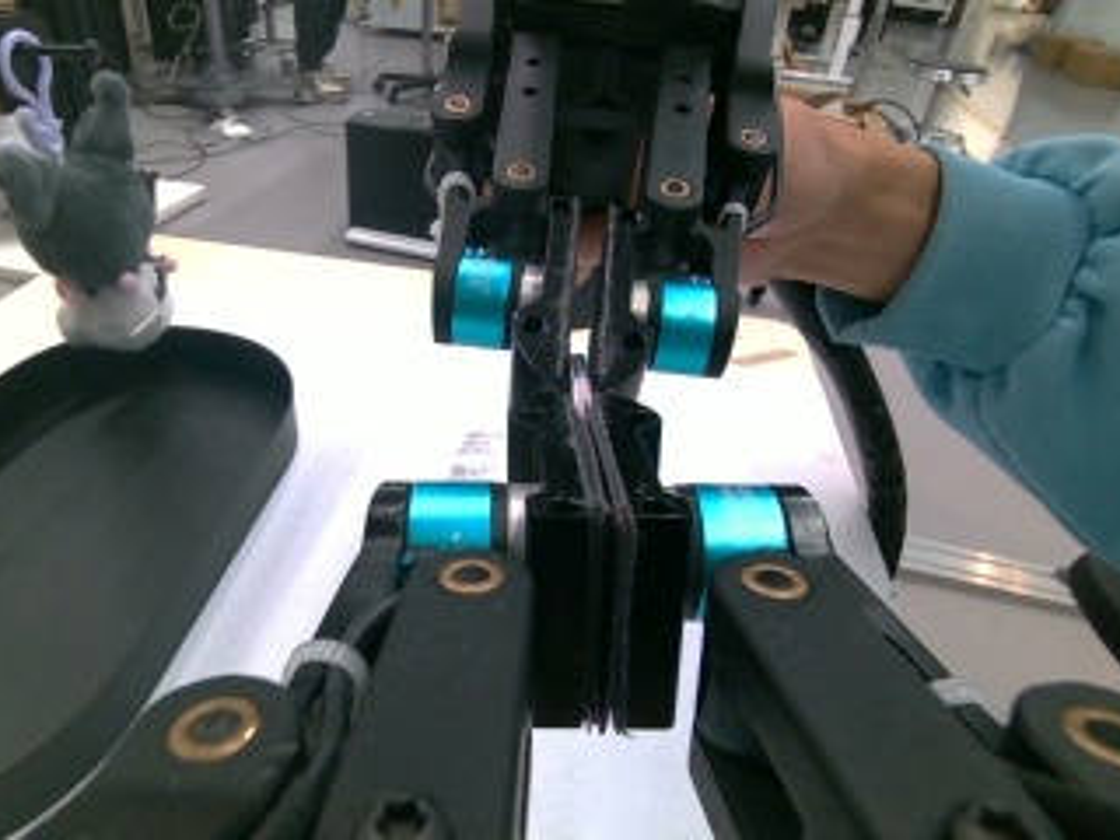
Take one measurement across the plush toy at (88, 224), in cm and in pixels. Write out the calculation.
True size ≈ 6.5 cm
Endpoints: (28, 252), (152, 195)
Size in pixels = sqrt((152 - 28)^2 + (252 - 195)^2) = 136 px
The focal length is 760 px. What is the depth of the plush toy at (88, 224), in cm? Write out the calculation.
Depth = focal length * true size / size in pixels = 760 * 6.5 / 136 = 36.3 cm
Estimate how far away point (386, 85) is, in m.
3.399
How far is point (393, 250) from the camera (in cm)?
218.1
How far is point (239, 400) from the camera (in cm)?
43.4
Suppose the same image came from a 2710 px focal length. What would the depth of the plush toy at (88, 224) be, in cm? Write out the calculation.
Depth = focal length * true size / size in pixels = 2710 * 6.5 / 136 = 129.5 cm
